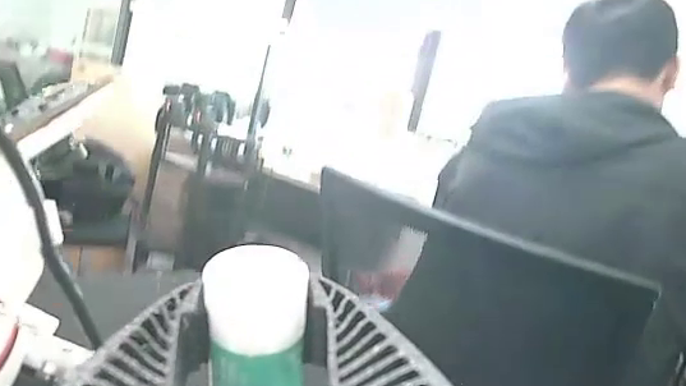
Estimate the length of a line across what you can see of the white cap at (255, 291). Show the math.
Physical size ≈ 2.3 cm
Edge pixels: (255, 246), (255, 354)
Apparent size = 354 - 246 = 108 px
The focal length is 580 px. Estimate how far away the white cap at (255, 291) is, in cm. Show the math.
Depth = focal length × physical size / apparent size = 580 × 2.3 / 108 = 12.4 cm
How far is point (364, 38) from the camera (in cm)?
264.4
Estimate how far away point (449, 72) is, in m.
2.364
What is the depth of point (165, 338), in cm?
10.7
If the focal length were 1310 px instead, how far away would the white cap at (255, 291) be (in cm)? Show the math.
Depth = focal length × physical size / apparent size = 1310 × 2.3 / 108 = 27.9 cm
